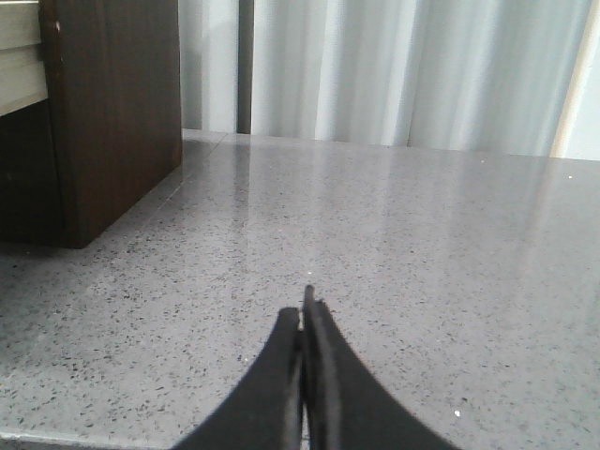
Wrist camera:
* **distant one of the surface at (67, 349), the surface at (553, 91):** the surface at (553, 91)
* **the surface at (70, 52) vs the surface at (187, 53) nearer:** the surface at (70, 52)
* **the surface at (319, 218) distance from lens:** 449 millimetres
* **the surface at (26, 238) distance from viewpoint:** 354 millimetres
